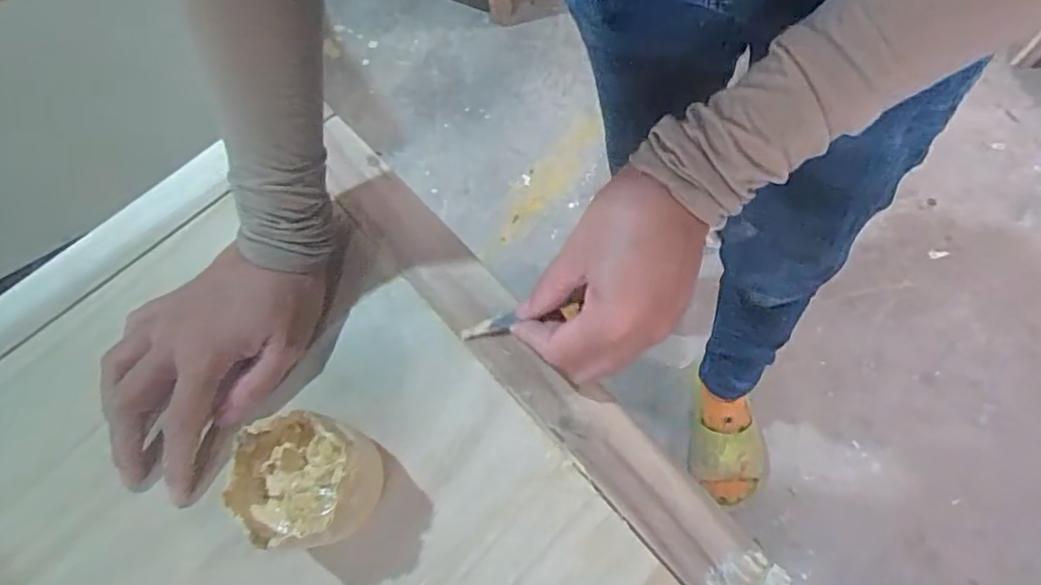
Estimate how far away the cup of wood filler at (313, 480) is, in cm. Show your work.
Endpoints: (225, 486), (383, 485)
True span: about 7.7 cm
Apparent span = sqrt((383 - 225)^2 + (486 - 485)^2) = 158 px
Focal length: about 590 px
Depth = focal length * true span / apparent span = 590 * 7.7 / 158 = 28.8 cm
